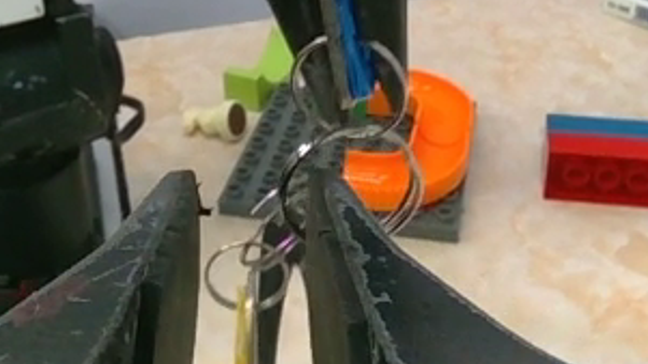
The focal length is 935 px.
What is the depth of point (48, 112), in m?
0.388
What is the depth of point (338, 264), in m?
0.108
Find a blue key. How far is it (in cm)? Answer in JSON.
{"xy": [345, 27], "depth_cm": 13.8}
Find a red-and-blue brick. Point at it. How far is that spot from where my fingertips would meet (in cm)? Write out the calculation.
Where the fingertips would meet: pixel (255, 191), depth ≈ 14.9 cm
Red-and-blue brick: pixel (610, 160), depth ≈ 48.5 cm
Ahead = object depth - fingertip depth = 48.5 - 14.9 = 33.6 cm
Right of the fingertips ≈ 17.6 cm
Down from the fingertips ≈ 3.1 cm
Total distance = √(ahead² + right² + down²) = √(33.6² + 17.6² + 3.1²) = 38.1 cm
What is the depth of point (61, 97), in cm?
38.9
